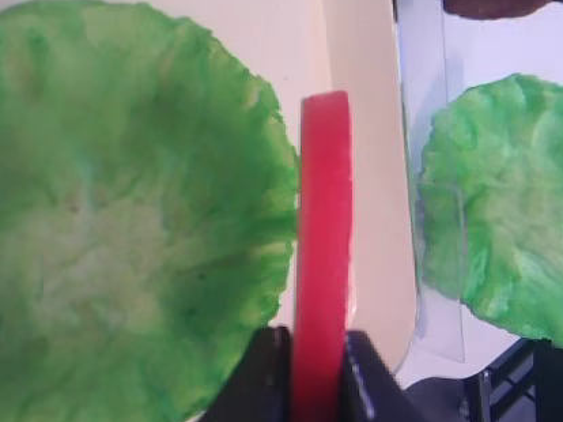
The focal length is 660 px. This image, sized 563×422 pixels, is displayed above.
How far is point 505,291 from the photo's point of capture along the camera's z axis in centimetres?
29.4

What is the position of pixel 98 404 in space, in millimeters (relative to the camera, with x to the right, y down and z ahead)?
(-47, 50, 176)

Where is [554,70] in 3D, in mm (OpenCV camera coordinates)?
(145, -75, 349)

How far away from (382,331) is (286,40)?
12.0 centimetres

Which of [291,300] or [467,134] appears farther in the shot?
[467,134]

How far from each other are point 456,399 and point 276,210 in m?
1.640

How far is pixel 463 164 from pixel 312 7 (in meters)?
0.096

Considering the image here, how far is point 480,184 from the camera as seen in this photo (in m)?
0.277

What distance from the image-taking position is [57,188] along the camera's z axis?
0.519 feet

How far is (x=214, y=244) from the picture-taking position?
0.190 m

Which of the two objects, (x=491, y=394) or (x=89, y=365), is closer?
(x=89, y=365)

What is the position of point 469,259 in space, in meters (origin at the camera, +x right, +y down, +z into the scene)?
(0.084, 0.021, 0.293)

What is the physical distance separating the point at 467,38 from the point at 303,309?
0.226m

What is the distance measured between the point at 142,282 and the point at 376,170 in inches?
4.07

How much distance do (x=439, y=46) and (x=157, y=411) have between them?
0.183 metres

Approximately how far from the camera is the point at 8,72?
0.479 feet

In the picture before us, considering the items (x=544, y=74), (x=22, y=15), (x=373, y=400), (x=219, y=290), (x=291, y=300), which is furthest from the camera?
(x=544, y=74)

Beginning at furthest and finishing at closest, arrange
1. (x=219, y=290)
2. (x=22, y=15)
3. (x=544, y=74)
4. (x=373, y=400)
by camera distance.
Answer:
1. (x=544, y=74)
2. (x=219, y=290)
3. (x=22, y=15)
4. (x=373, y=400)

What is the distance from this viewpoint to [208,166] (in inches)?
7.25

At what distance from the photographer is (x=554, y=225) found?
0.264 m

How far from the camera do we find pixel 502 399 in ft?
5.362

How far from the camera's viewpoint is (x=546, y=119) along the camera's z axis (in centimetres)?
24.9

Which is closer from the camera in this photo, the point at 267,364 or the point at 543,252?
the point at 267,364
